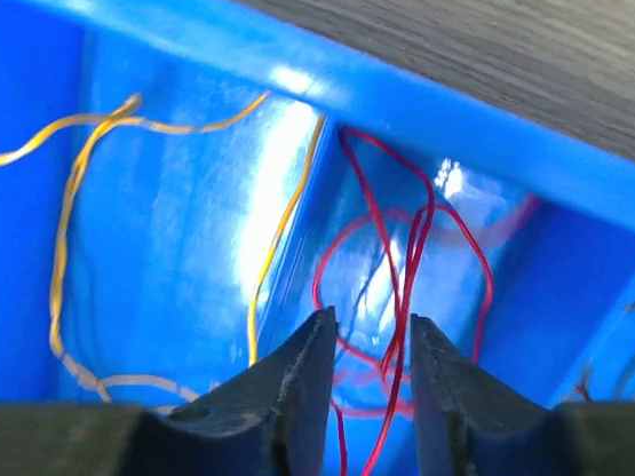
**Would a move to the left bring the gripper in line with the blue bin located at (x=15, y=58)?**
Yes

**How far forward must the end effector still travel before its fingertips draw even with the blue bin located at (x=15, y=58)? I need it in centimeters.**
3.8 cm

